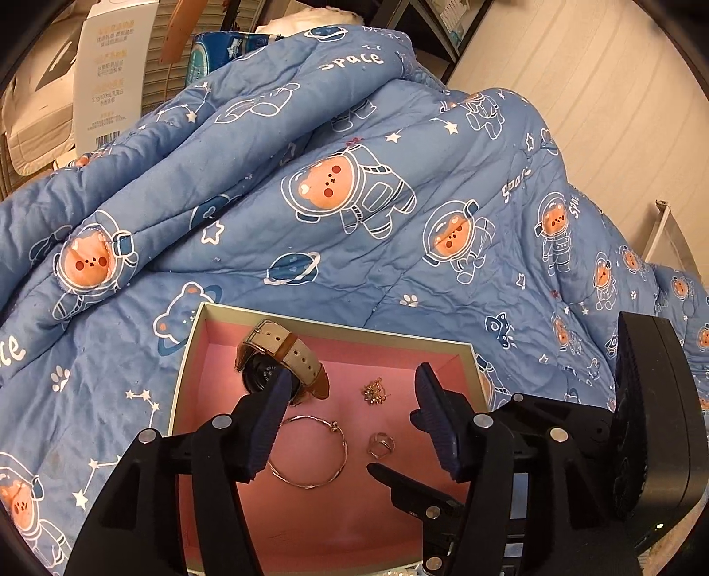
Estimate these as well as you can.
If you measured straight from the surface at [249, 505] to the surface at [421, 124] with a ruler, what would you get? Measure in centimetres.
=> About 31.4 cm
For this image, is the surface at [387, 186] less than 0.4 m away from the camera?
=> Yes
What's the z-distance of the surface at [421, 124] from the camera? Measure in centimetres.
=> About 20.1 cm
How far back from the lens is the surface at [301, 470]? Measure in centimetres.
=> About 14.5 cm
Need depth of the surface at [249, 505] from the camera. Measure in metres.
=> About 0.117 m
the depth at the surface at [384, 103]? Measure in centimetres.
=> About 23.8 cm
